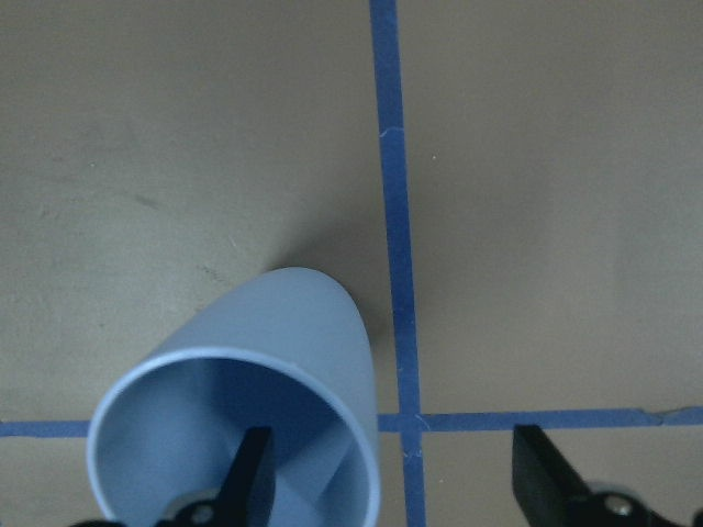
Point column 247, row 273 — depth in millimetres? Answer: 226
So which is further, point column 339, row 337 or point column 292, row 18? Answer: point column 292, row 18
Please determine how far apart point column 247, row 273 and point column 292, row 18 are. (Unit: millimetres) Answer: 106
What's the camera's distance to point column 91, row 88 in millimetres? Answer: 208
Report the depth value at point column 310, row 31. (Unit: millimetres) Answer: 194
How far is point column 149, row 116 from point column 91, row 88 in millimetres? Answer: 26
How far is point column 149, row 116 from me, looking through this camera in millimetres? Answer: 209
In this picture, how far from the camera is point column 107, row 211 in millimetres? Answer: 223
